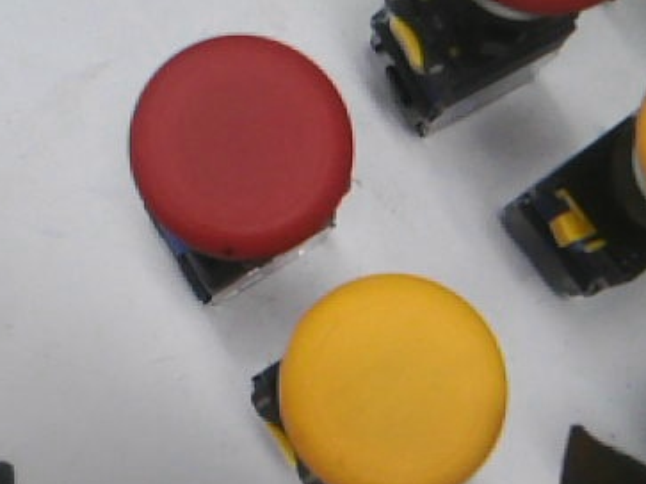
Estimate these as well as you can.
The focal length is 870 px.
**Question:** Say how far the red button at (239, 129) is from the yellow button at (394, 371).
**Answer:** 4.9 centimeters

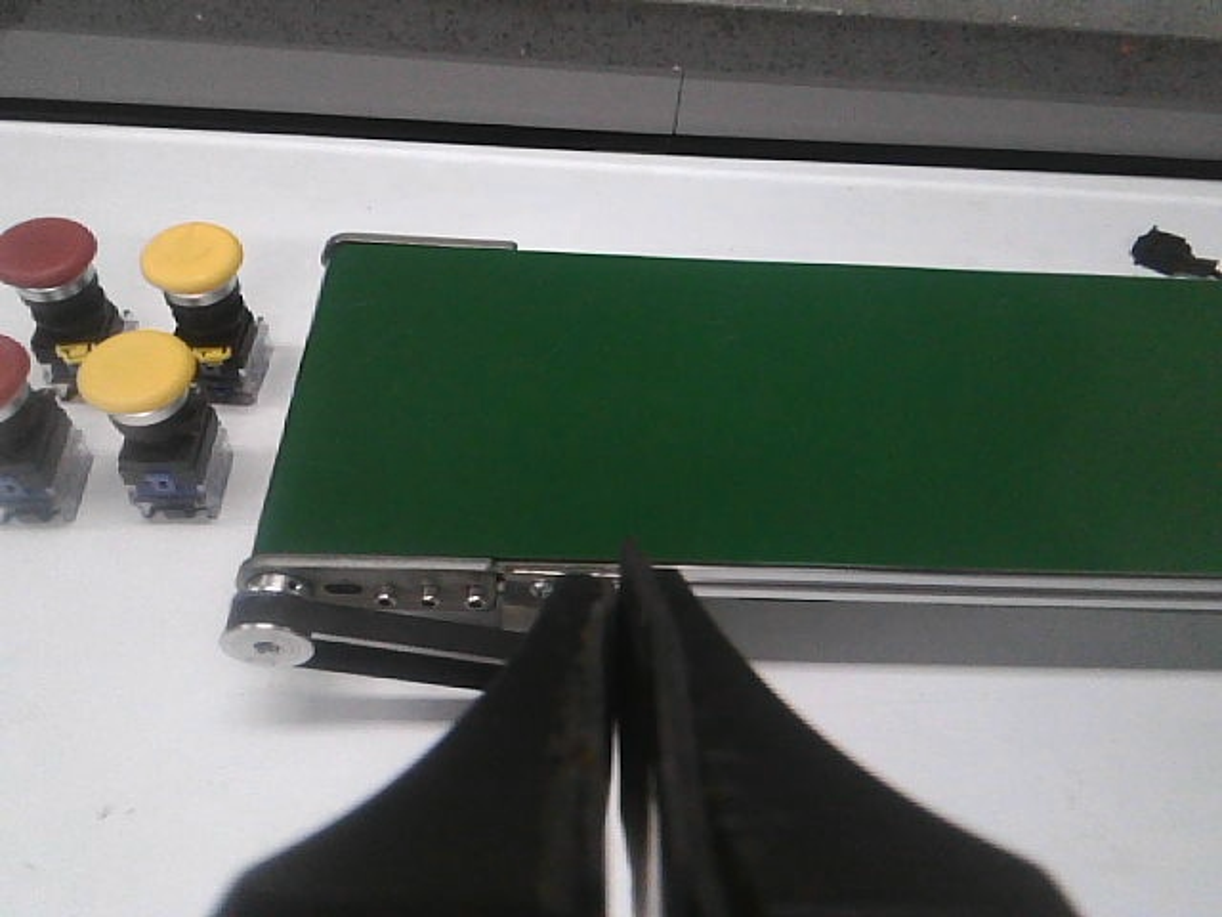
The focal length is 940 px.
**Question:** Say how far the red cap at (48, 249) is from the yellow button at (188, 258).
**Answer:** 5.3 centimeters

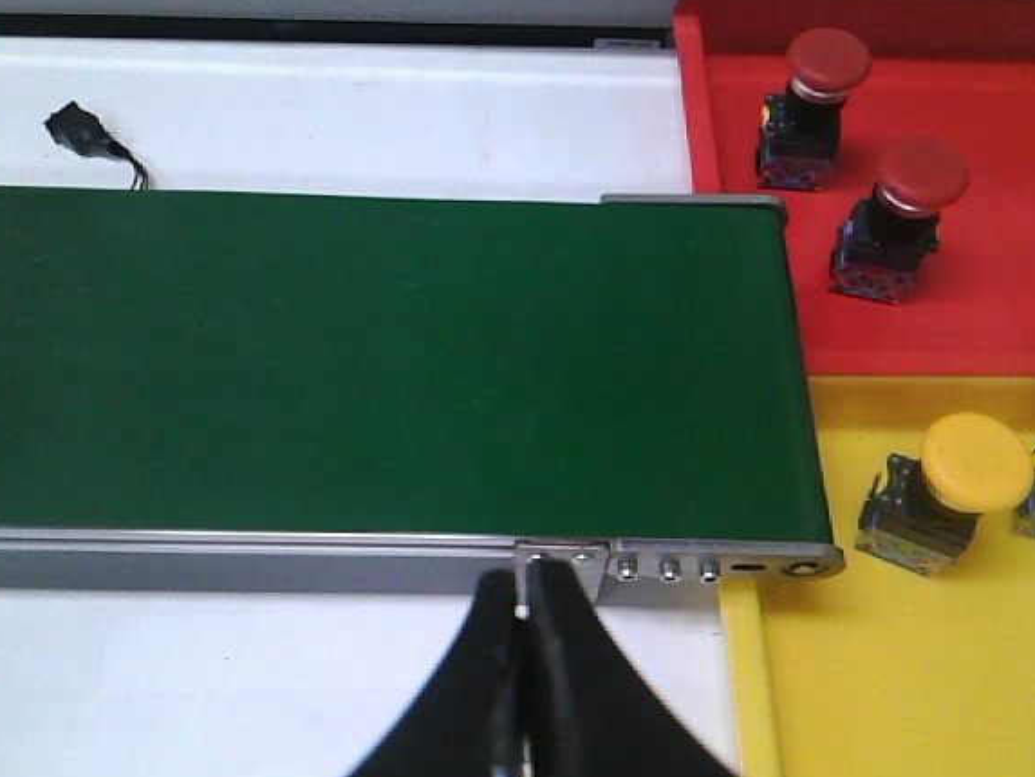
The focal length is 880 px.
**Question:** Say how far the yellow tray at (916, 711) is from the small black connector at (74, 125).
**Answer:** 48.1 centimeters

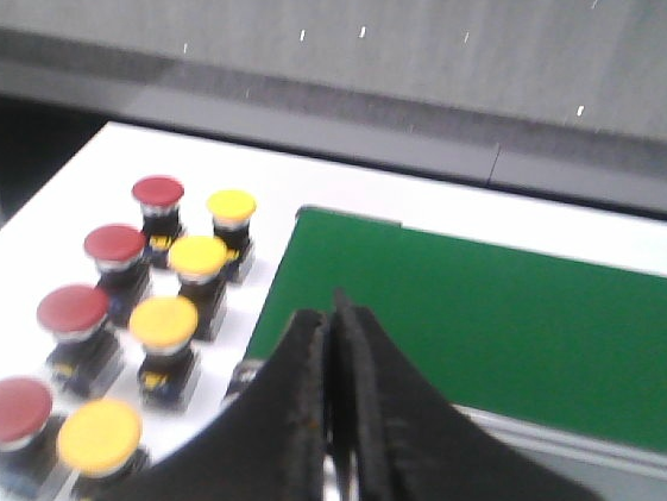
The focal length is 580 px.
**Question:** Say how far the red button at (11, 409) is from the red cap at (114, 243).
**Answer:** 12.5 centimeters

